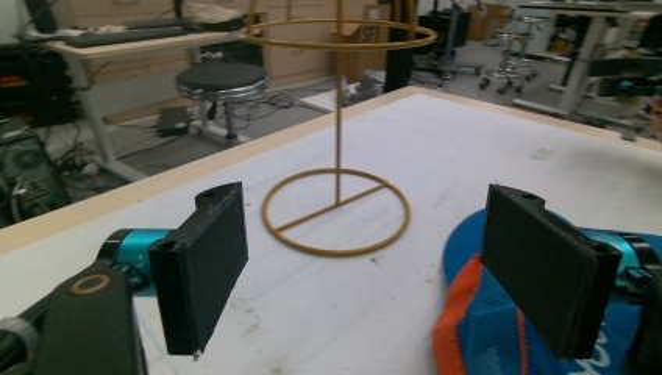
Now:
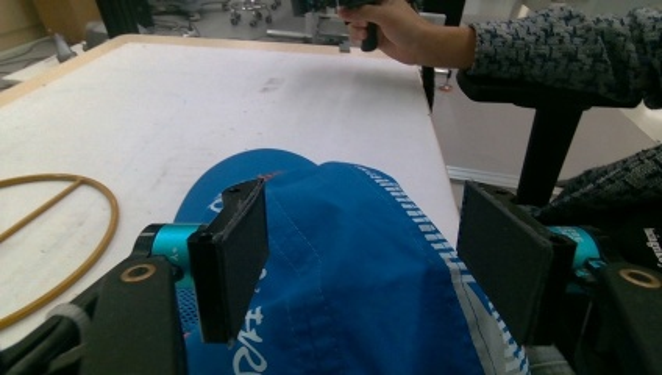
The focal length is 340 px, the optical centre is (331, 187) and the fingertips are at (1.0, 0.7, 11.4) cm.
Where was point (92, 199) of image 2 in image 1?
[392, 199]
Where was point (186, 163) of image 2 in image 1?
[460, 196]
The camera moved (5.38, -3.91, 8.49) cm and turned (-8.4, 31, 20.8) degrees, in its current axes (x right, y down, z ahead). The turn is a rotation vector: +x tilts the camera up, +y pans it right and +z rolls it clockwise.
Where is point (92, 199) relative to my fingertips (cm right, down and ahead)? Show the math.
In image 1: (392, 199)
Lens distortion: small
With the camera's turn undone = (392, 199) rotated by (8.4, -31, -20.8) degrees = (196, 160)
Disparity in x = 196 - 92 = 104 px
Pixels from centre = 196 - 331 = -135 px
Depth = (focal length * move right - pixels from centre * move ahead) / disparity = (340 * 5.38 - (-135) * 8.49) / 104 = (1829.2 - (-1146.15)) / 104 = 2975.35 / 104 = 28.6 cm
Right of the camera ≈ -20.3 cm
Down from the camera ≈ 1.0 cm
Offset = (right, down, depth) - fingertips = (-20.3, 1.0, 28.6) - (1.0, 0.7, 11.4) = (-21.3, 0.3, 17.2) cm
Would the fingertips close on that exact spot? no
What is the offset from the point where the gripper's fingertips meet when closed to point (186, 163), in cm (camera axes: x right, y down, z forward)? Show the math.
In image 1: (460, 196)
Lens distortion: small
With the camera's turn undone = (460, 196) rotated by (8.4, -31, -20.8) degrees = (260, 135)
Disparity in x = 260 - 186 = 74 px
Pixels from centre = 260 - 331 = -71 px
Depth = (focal length * move right - pixels from centre * move ahead) / disparity = (340 * 5.38 - (-71) * 8.49) / 74 = (1829.2 - (-602.79)) / 74 = 2431.99 / 74 = 32.9 cm
Right of the camera = (x - centre x) * depth / focal length = (186 - 331) * 32.9 / 340 = -14.0 cm
Down from the camera = (y - centre y) * depth / focal length = (163 - 187) * 32.9 / 340 = -2.3 cm
Offset = (right, down, depth) - fingertips = (-14.0, -2.3, 32.9) - (1.0, 0.7, 11.4) = (-15.0, -3.0, 21.5) cm
Would the fingertips close on that exact spot? no
